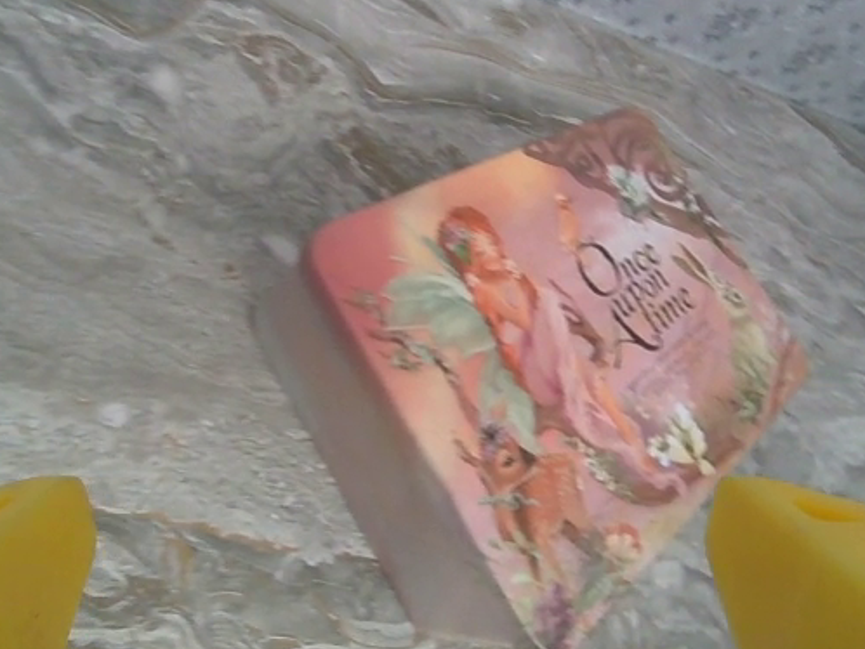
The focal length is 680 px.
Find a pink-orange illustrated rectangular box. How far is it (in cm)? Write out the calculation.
Position in the image: (554, 380)
Edges: (436, 179), (649, 561)
Size in the image = sqrt((649 - 436)^2 + (561 - 179)^2) = 437 px
Actual size: about 17.8 cm
Distance = focal length * actual size / size in the image = 680 * 17.8 / 437 = 27.7 cm
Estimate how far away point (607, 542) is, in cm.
26.5
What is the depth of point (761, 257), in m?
0.554
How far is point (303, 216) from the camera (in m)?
0.358
